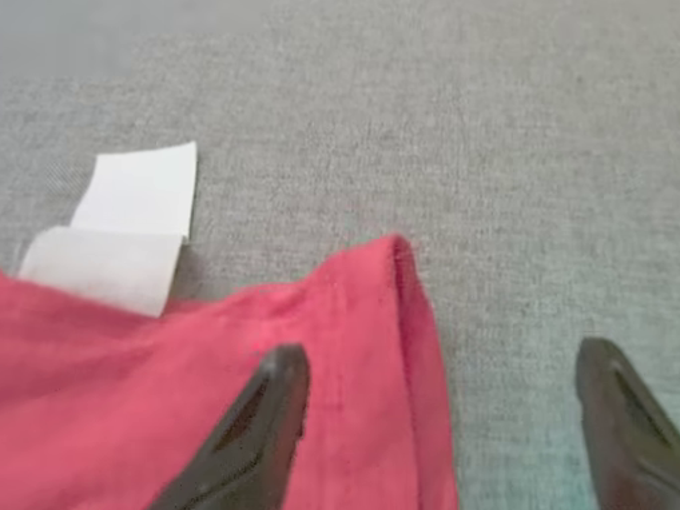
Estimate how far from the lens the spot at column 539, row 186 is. Estimated at 155 mm.
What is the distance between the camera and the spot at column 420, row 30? Roughly 208 mm from the viewpoint.
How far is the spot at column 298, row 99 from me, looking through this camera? The camera is 187 mm from the spot at column 298, row 99.
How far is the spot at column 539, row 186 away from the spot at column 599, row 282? Best guess: 31 mm.
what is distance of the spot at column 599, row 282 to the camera I'd estimate 136 mm.
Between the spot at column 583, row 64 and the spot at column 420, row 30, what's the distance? I'd say 51 mm.
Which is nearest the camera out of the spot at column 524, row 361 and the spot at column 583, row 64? The closer one is the spot at column 524, row 361.
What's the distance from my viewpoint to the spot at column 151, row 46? Close to 215 mm.
